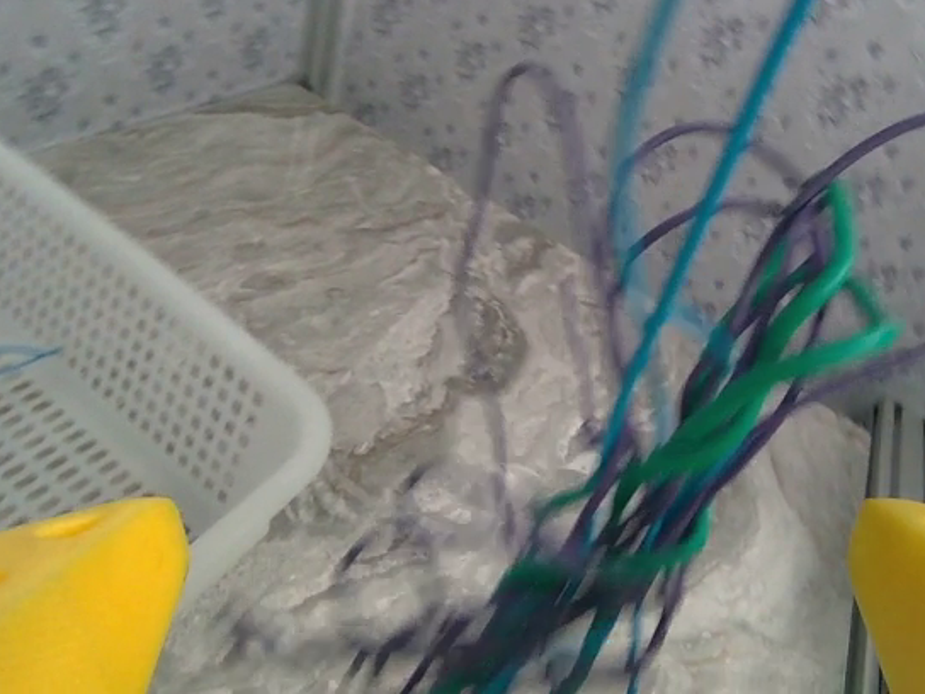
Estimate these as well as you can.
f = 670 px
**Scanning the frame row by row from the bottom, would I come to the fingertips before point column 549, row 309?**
yes

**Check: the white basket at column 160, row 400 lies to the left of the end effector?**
yes

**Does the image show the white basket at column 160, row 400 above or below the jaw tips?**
above

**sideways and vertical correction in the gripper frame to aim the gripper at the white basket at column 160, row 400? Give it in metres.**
left: 0.191 and down: 0.138

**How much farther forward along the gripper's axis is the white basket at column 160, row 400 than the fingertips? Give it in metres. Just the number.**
0.225

